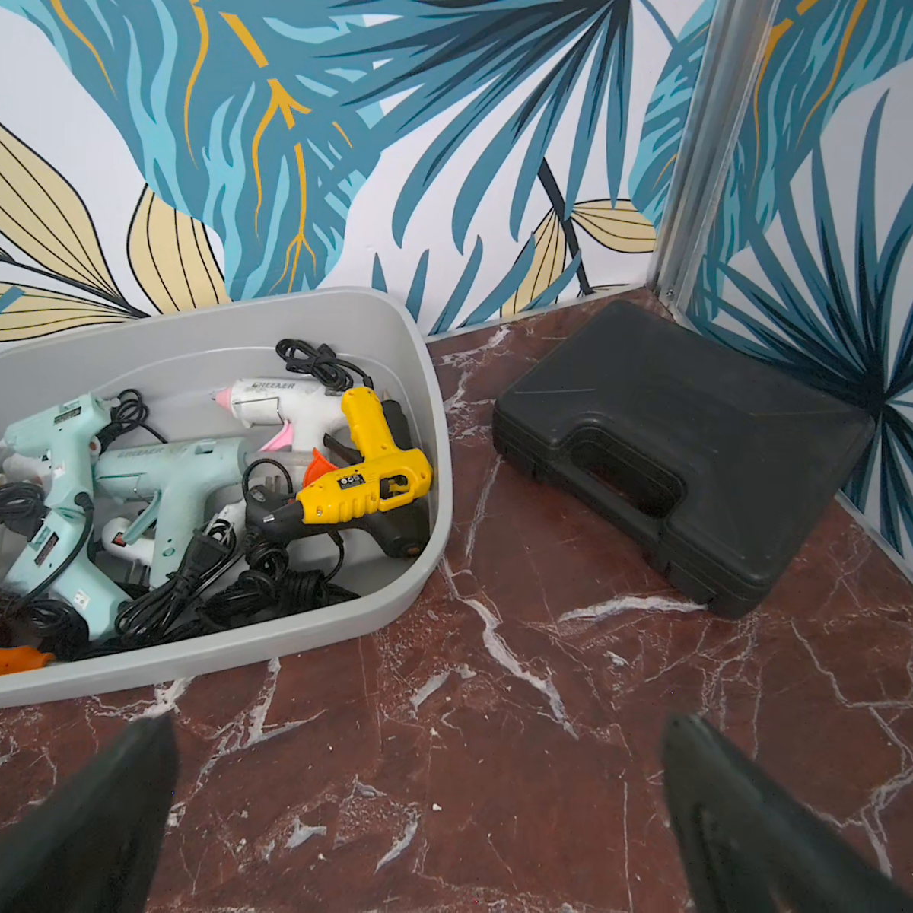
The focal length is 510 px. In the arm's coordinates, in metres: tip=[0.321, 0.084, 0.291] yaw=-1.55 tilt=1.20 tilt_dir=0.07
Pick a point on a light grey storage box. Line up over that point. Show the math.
Light grey storage box: at (93, 680)
Where the gripper would land: (473, 884)
Error right in the picture ≈ -0.218 m
Error up in the picture ≈ 0.083 m
Picture right, in the arm's axes = (cos(yaw), sin(yaw)) = (cos(-1.55), sin(-1.55)) = (0.021, -1.000)
Picture up, in the arm's axes = (-sin(yaw), cos(yaw)) = (1.000, 0.021)
Move = error right × picture right + error up × picture up = -0.218 × (0.021, -1.000) + 0.083 × (1.000, 0.021) = (0.078, 0.220) m
Target = tip + move = (0.321, 0.084) + (0.078, 0.220) = (0.399, 0.304) m
Length of the move = √(0.078² + 0.220²) = 0.233 m
Lined up before the move (within 0.02 m)? 0.233 ≥ 0.02, so no
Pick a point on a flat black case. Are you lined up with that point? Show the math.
Flat black case: at (684, 450)
Where the gripper would land: (473, 884)
Error right in the picture ≈ 0.176 m
Error up in the picture ≈ 0.233 m
Picture right, in the arm's axes = (cos(yaw), sin(yaw)) = (cos(-1.55), sin(-1.55)) = (0.021, -1.000)
Picture up, in the arm's axes = (-sin(yaw), cos(yaw)) = (1.000, 0.021)
Move = error right × picture right + error up × picture up = 0.176 × (0.021, -1.000) + 0.233 × (1.000, 0.021) = (0.237, -0.171) m
Target = tip + move = (0.321, 0.084) + (0.237, -0.171) = (0.558, -0.087) m
Length of the move = √(0.237² + (-0.171)²) = 0.292 m
Lined up (within 0.02 m)? 0.292 ≥ 0.02, so no
